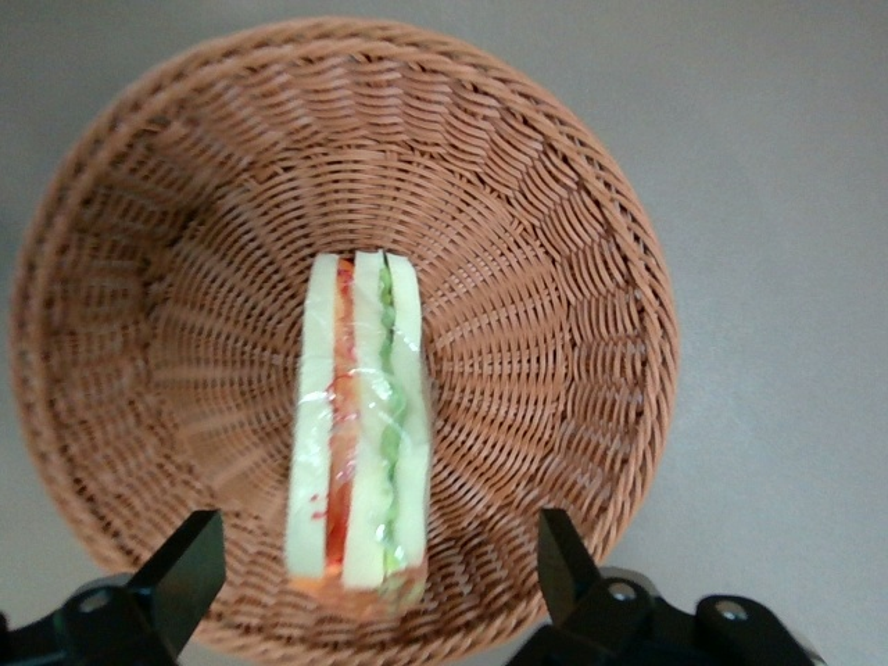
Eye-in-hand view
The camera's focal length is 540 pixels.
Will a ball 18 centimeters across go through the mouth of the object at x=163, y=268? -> yes
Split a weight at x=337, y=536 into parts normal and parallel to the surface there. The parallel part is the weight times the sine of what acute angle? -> ~26°
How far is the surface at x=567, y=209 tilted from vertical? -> ~29°
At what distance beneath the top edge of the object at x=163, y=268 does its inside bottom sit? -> ~4 centimeters
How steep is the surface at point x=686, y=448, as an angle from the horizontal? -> ~0°
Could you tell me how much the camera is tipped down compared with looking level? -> ~82°
